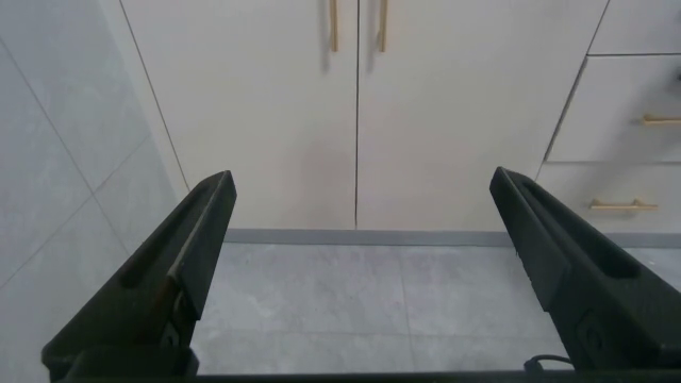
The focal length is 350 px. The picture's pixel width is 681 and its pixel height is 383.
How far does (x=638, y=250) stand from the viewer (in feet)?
3.171

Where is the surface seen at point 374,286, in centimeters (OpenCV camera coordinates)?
(9.3, 23.9, 91.8)

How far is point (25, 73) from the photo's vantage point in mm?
460

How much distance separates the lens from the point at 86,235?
57.2 cm

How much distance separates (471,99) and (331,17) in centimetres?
31.1

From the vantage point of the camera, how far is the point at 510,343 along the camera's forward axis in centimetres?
79.2

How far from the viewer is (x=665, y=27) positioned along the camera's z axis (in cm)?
58.1

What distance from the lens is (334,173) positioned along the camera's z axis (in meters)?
0.811

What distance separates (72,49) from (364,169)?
0.572m

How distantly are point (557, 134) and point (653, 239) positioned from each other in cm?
51.5

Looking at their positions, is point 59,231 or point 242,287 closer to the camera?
point 59,231

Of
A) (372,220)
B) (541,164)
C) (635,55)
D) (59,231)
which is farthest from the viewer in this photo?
(372,220)

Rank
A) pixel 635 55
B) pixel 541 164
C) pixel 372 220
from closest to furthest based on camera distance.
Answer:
pixel 635 55 → pixel 541 164 → pixel 372 220

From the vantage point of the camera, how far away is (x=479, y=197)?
836mm

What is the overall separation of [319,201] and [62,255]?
0.518 metres

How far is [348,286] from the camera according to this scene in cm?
92.0

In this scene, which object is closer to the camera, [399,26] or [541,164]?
[399,26]

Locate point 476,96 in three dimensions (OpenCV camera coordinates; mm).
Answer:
(267, -196, 671)

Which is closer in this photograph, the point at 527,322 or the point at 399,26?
the point at 399,26

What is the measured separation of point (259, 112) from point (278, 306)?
1.590ft

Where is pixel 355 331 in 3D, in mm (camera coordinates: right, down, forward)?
(40, 323, 826)

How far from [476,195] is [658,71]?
1.311 feet

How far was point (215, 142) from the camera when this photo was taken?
0.770 meters
